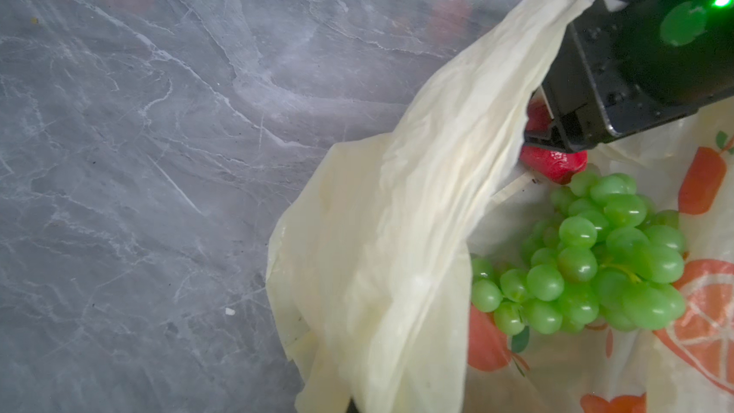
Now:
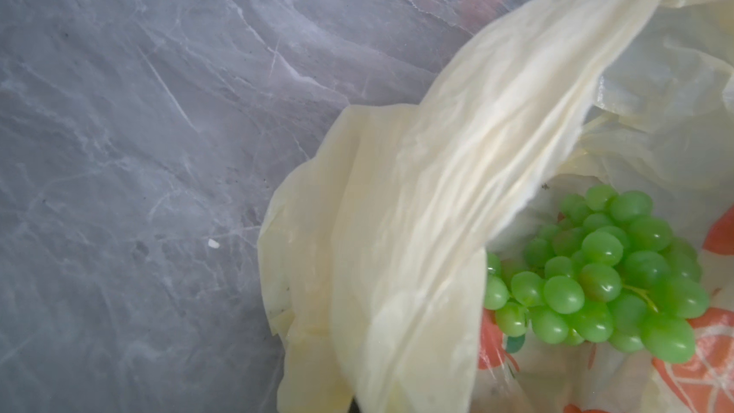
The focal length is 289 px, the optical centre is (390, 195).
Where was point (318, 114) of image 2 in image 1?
[305, 173]
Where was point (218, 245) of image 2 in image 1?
[233, 311]
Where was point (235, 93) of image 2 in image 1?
[231, 174]
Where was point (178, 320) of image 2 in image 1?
[209, 385]
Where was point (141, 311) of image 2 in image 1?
[178, 382]
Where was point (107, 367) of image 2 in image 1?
out of view
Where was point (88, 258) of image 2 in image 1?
[132, 345]
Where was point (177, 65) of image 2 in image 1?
[181, 162]
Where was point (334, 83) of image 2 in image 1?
[315, 140]
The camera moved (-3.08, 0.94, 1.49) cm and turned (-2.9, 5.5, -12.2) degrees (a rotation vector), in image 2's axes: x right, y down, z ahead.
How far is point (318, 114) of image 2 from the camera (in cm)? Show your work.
Match in image 1: (305, 173)
Lens distortion: small
With the camera's turn undone = (305, 173) rotated by (2.9, -5.5, 12.2) degrees = (282, 136)
Disparity in x = 282 - 318 = -36 px
Pixels from centre = 282 - 390 = -108 px
Depth = (focal length * move right - pixels from centre * move ahead) / disparity = (289 * (-3.08) - (-108) * 1.49) / (-36) = (-890.12 - (-160.92)) / (-36) = -729.2 / (-36) = 20.3 cm
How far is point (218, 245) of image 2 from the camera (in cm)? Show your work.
Match in image 1: (233, 311)
Lens distortion: small, but non-square pixels can throw off triangulation
Estimated depth ~ 15.1 cm
